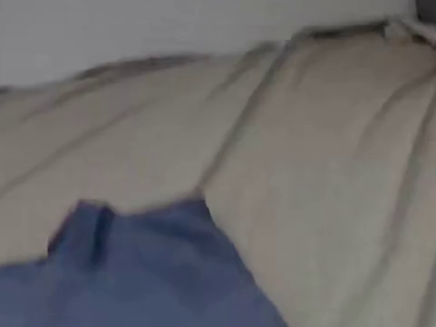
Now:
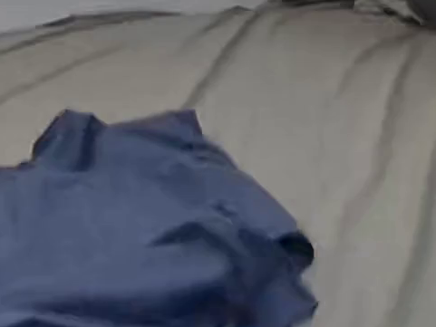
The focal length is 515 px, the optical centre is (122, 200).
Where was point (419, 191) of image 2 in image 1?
[424, 278]
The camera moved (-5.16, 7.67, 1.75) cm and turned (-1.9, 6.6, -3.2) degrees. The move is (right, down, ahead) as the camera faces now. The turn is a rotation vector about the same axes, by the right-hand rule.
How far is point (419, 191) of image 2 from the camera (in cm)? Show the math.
Match in image 1: (424, 278)
Lens distortion: too large to triangulate
Depth by eye ≈ 41.7 cm
